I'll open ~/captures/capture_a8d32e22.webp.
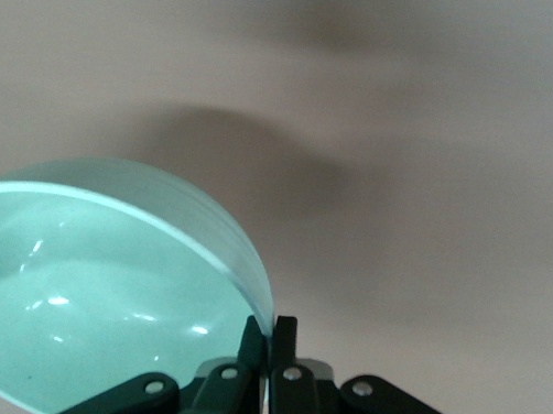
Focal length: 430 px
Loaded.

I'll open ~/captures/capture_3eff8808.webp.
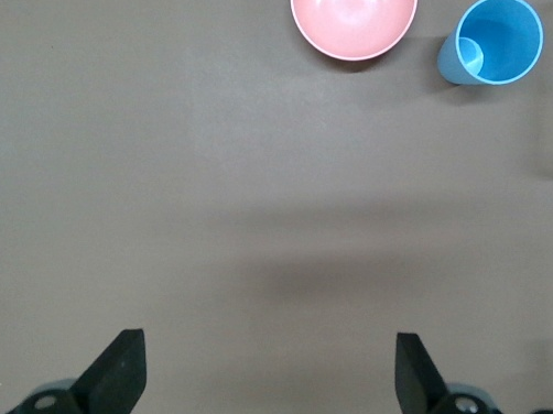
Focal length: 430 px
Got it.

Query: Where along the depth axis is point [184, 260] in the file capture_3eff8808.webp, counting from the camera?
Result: 55.1cm or so.
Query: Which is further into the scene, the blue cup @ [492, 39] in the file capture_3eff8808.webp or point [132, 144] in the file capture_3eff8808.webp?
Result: Farther: point [132, 144] in the file capture_3eff8808.webp
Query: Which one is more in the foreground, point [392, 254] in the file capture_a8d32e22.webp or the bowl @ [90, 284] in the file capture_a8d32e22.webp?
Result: The bowl @ [90, 284] in the file capture_a8d32e22.webp, by the look of it.
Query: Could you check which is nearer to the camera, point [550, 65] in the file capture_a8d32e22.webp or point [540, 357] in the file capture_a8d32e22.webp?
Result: It looks like point [550, 65] in the file capture_a8d32e22.webp is nearer.
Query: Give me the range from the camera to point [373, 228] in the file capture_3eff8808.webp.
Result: The camera is 52.7cm from point [373, 228] in the file capture_3eff8808.webp.
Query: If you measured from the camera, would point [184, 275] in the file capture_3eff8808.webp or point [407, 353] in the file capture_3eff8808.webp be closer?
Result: point [407, 353] in the file capture_3eff8808.webp
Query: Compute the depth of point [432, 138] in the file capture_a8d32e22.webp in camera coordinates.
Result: About 21.9cm from the camera.
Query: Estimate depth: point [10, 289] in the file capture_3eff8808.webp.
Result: I'd estimate 57.4cm.
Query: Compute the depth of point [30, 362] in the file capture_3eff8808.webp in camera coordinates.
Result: About 58.9cm from the camera.
